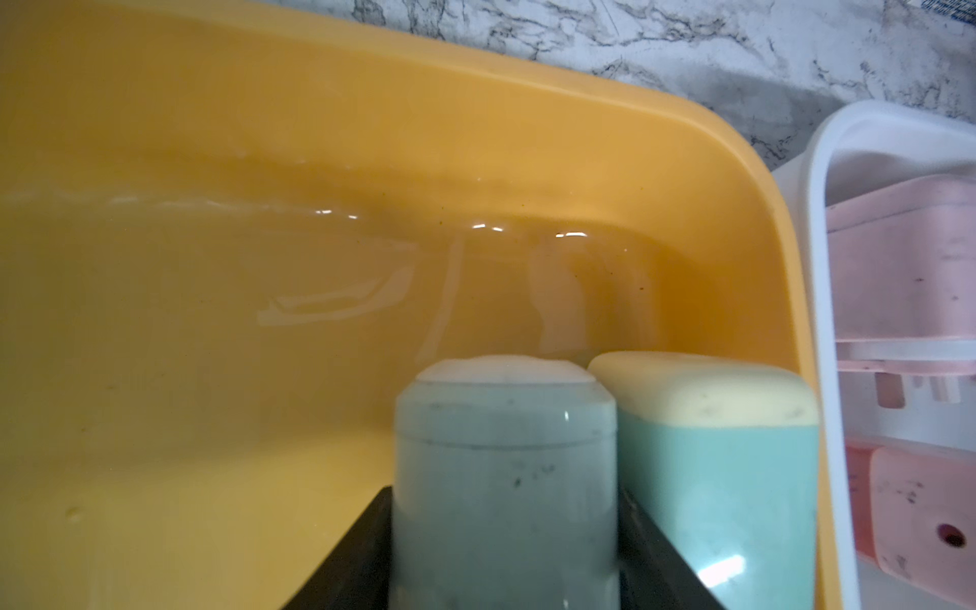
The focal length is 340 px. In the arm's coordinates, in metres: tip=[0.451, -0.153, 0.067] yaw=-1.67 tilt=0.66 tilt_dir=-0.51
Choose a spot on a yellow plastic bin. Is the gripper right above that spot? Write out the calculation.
Yellow plastic bin: pixel (306, 204)
Going straight down, the gripper lands at: (499, 503)
Gap right in the picture: about -0.065 m
Gap up in the picture: about 0.096 m
Picture right, in the arm's axes = (cos(yaw), sin(yaw)) = (cos(-1.67), sin(-1.67)) = (-0.099, -0.995)
Picture up, in the arm's axes = (-sin(yaw), cos(yaw)) = (0.995, -0.099)
Move = gap right * picture right + gap up * picture up = -0.065 * (-0.099, -0.995) + 0.096 * (0.995, -0.099) = (0.102, 0.055) m
Target = tip + move = (0.451, -0.153) + (0.102, 0.055) = (0.553, -0.098) m
Length of the move = sqrt(0.102^2 + 0.055^2) = 0.116 m
Lined up (within 0.02 m)? 0.116 >= 0.02, so no
